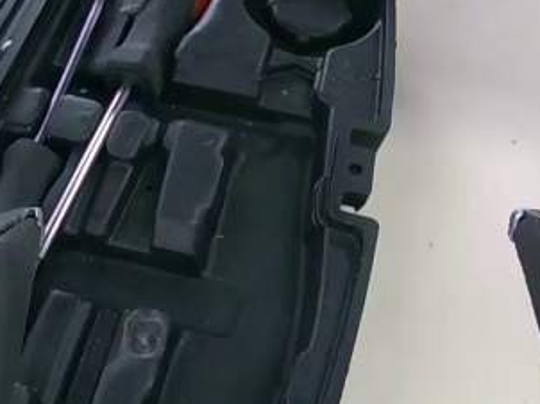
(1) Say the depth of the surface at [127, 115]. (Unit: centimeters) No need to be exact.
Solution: Roughly 25cm.
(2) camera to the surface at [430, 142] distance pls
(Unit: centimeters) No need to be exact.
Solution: Roughly 29cm.
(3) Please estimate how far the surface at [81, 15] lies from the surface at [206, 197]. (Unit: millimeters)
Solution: Roughly 108mm.
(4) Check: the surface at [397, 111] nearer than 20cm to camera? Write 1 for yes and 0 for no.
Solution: 0
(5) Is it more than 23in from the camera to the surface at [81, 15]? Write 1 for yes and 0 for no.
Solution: 0
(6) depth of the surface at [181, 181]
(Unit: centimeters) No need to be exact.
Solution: Roughly 24cm.
